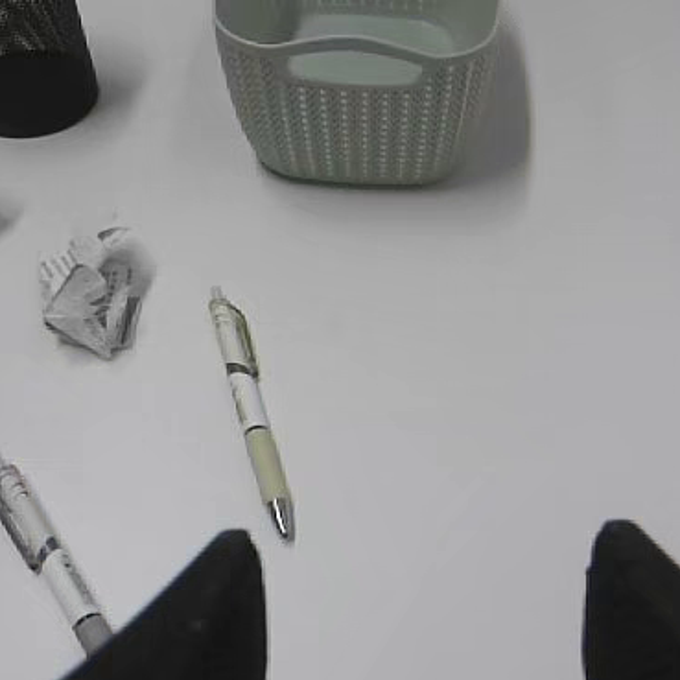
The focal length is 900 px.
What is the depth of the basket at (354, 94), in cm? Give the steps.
Real size: about 13.0 cm
Edge pixels: (229, 93), (481, 93)
Size in pixels = 481 - 229 = 252 px
Depth = focal length * real size / size in pixels = 900 * 13.0 / 252 = 46.4 cm
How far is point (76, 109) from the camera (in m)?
0.528
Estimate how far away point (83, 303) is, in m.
0.438
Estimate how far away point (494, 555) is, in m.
0.379
